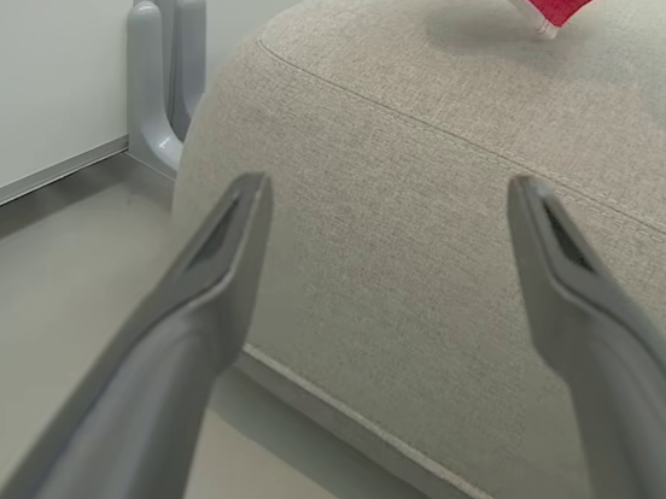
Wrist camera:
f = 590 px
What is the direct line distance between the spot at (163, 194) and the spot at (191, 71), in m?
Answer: I get 0.154 meters.
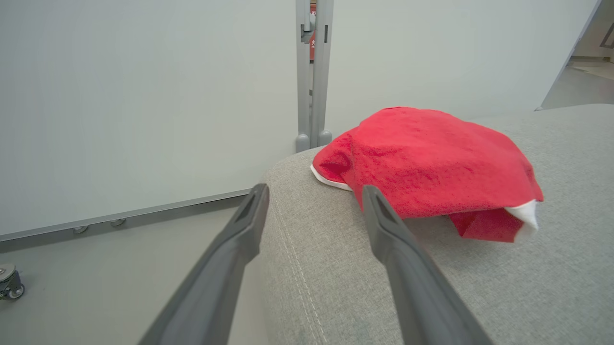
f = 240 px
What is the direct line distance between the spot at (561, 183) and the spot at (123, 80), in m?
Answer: I get 0.728 meters.
